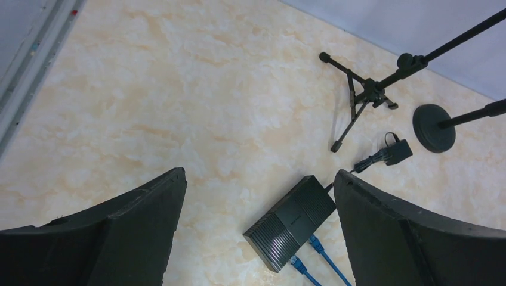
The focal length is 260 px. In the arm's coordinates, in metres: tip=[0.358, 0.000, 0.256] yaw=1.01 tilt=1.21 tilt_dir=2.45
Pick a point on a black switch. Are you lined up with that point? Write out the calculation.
Black switch: pixel (292, 221)
Going straight down, the gripper lands at: (201, 206)
Error right in the picture ≈ 0.130 m
Error up in the picture ≈ -0.020 m
Picture right, in the arm's axes = (cos(yaw), sin(yaw)) = (cos(1.01), sin(1.01)) = (0.532, 0.847)
Picture up, in the arm's axes = (-sin(yaw), cos(yaw)) = (-0.847, 0.532)
Move = error right * picture right + error up * picture up = 0.130 * (0.532, 0.847) + (-0.020) * (-0.847, 0.532) = (0.086, 0.099) m
Target = tip + move = (0.358, 0.000) + (0.086, 0.099) = (0.444, 0.099) m
Length of the move = sqrt(0.086^2 + 0.099^2) = 0.131 m
Lined up (within 0.02 m)? 0.131 >= 0.02, so no
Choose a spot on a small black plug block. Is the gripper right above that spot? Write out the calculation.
Small black plug block: pixel (398, 151)
Going straight down, the gripper lands at: (201, 206)
Error right in the picture ≈ 0.350 m
Error up in the picture ≈ 0.106 m
Picture right, in the arm's axes = (cos(yaw), sin(yaw)) = (cos(1.01), sin(1.01)) = (0.532, 0.847)
Picture up, in the arm's axes = (-sin(yaw), cos(yaw)) = (-0.847, 0.532)
Move = error right * picture right + error up * picture up = 0.350 * (0.532, 0.847) + 0.106 * (-0.847, 0.532) = (0.096, 0.353) m
Target = tip + move = (0.358, 0.000) + (0.096, 0.353) = (0.454, 0.353) m
Length of the move = sqrt(0.096^2 + 0.353^2) = 0.366 m
Lined up (within 0.02 m)? 0.366 >= 0.02, so no
